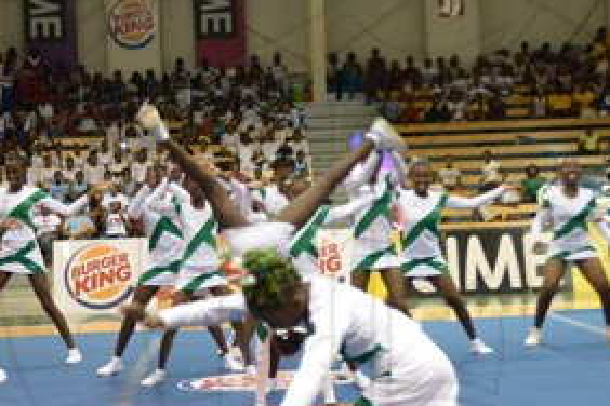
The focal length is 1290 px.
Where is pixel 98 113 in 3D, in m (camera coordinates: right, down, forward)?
(-4.44, -1.93, 27.76)

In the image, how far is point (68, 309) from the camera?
17.2 meters

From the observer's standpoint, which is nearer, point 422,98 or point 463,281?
point 463,281

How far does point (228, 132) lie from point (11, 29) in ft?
26.5

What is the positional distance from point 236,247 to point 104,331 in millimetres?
7926

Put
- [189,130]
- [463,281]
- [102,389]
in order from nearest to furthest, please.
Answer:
[102,389]
[463,281]
[189,130]

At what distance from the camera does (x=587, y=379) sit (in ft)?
34.4

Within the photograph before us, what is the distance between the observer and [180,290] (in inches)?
456

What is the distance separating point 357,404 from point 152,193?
698 cm

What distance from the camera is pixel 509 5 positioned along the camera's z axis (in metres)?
31.6

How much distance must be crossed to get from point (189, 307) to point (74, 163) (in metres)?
20.0

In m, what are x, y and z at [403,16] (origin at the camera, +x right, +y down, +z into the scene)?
(2.42, -4.59, 31.61)

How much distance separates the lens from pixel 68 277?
17.1 m

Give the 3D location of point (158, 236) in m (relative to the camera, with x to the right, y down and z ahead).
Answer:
(-1.35, 0.31, 11.97)

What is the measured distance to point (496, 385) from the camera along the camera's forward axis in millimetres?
10347

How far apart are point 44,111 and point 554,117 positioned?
11.2 m

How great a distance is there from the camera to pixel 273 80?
29531mm

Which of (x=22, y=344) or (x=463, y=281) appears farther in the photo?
(x=463, y=281)

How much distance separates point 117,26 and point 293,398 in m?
27.2

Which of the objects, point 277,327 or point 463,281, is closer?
point 277,327

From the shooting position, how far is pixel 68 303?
17145mm

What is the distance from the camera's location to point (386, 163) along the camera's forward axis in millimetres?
11805

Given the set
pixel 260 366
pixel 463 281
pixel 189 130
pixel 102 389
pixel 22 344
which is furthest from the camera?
pixel 189 130
